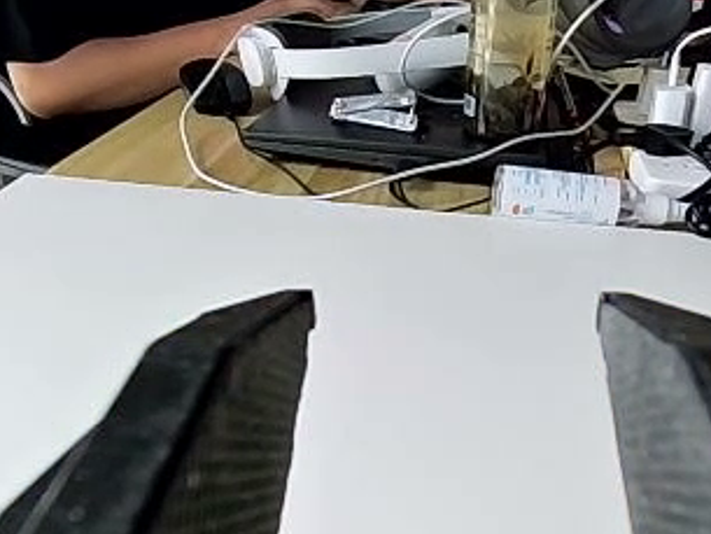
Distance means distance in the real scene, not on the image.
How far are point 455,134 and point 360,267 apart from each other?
209 millimetres

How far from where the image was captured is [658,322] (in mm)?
78

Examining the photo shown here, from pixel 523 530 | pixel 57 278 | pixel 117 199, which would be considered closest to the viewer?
pixel 523 530

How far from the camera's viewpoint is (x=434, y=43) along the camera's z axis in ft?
2.020

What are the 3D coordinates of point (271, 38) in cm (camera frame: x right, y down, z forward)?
(-7.4, -20.8, 67.3)

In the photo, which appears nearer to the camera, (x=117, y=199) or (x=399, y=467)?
(x=399, y=467)

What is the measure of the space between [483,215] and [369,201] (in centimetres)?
8.9

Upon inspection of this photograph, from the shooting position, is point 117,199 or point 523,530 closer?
point 523,530

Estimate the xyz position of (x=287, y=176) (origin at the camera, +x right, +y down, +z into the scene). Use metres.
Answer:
(-0.051, -0.071, 0.570)

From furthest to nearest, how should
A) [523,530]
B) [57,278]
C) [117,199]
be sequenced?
[117,199], [57,278], [523,530]

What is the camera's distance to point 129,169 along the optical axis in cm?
58.4

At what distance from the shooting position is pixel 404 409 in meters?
0.316

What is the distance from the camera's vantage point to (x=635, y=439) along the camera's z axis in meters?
0.080

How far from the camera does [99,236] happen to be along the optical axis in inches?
18.40

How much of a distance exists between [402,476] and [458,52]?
431 mm

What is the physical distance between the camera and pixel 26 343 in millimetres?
367

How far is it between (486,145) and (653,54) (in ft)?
0.634

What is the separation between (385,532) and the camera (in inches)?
10.05

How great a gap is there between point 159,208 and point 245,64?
23.6cm

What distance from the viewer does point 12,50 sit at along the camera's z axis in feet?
3.091

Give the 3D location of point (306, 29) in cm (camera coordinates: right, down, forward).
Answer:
(-4.4, -22.8, 70.2)

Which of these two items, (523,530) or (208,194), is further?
(208,194)
